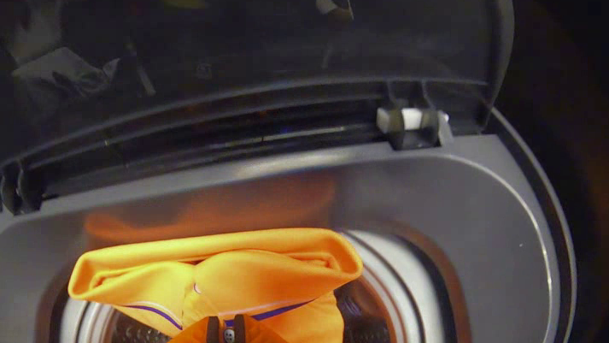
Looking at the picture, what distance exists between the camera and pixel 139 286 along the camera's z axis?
0.403 feet

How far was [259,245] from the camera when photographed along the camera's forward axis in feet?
0.500

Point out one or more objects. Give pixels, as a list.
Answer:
- dark translucent lid (219, 20)
- washing machine (14, 286)
- orange garment (219, 277)

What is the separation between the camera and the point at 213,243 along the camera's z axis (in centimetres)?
14.6

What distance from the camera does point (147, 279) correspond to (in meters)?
0.126

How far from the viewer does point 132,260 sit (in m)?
0.130

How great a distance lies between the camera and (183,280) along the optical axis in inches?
5.25
